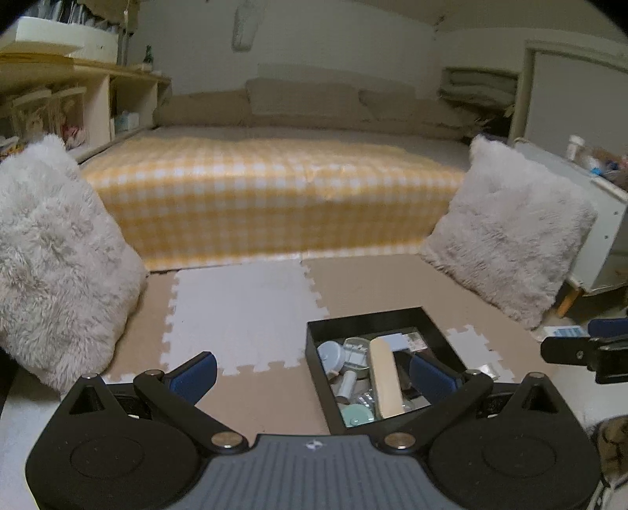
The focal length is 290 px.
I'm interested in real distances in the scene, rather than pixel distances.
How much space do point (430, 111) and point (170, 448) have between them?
2179mm

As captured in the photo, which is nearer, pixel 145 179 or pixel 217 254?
pixel 145 179

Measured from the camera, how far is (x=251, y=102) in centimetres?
134.2

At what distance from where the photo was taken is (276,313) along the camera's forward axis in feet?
1.709

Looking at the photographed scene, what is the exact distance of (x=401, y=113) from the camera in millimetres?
1562

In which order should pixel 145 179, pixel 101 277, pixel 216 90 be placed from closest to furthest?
1. pixel 101 277
2. pixel 145 179
3. pixel 216 90

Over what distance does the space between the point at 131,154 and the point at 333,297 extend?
0.579 meters

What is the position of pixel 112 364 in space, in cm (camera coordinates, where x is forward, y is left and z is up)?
(37.9, 32.2, -12.7)

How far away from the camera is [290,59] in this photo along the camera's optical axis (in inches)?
57.57

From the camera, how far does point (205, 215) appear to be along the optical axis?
537 mm

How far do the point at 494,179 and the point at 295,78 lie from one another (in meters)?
1.587

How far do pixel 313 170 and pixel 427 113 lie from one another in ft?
5.271

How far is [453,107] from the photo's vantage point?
1.762m

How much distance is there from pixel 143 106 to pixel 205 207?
1.209 m

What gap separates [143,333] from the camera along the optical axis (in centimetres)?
44.3

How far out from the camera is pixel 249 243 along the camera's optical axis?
2.031 feet

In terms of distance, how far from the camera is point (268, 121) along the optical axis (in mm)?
1359

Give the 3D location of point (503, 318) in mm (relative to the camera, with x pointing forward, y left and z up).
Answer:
(549, -423, -73)

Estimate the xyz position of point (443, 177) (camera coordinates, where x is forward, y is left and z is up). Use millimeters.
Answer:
(632, -319, 266)

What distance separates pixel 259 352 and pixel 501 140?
199.8 centimetres

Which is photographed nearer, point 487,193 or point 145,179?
point 145,179

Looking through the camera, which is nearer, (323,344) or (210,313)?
(323,344)

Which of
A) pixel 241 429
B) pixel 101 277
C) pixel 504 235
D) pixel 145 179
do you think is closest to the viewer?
pixel 241 429
